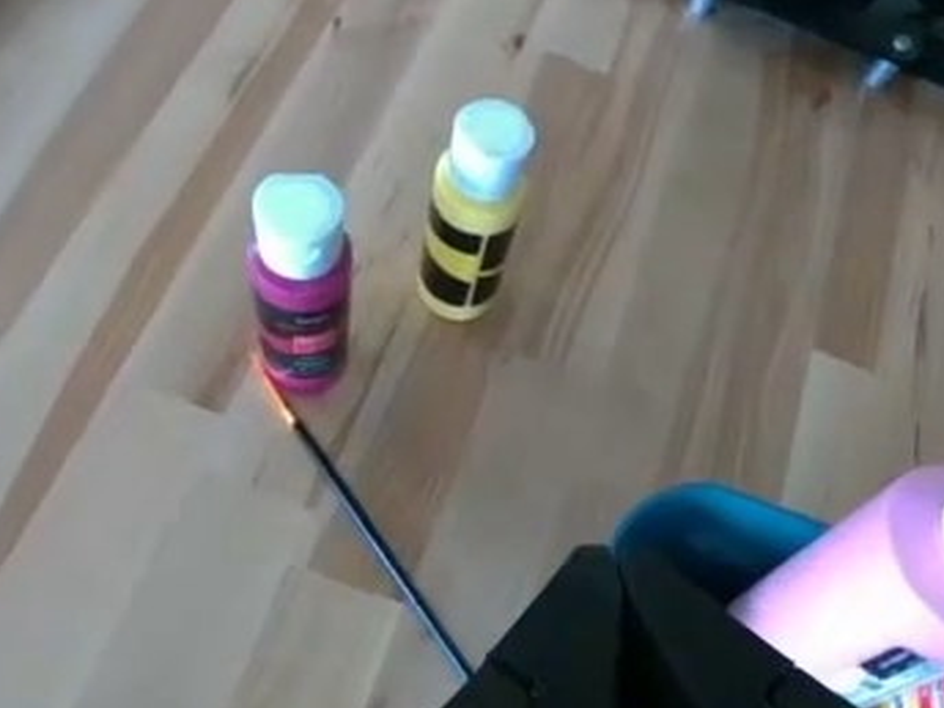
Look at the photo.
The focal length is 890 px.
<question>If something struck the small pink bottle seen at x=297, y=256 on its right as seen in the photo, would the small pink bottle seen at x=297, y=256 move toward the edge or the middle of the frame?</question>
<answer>The edge</answer>
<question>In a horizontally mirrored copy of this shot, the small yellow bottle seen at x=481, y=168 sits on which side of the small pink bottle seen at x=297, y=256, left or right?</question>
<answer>Left</answer>
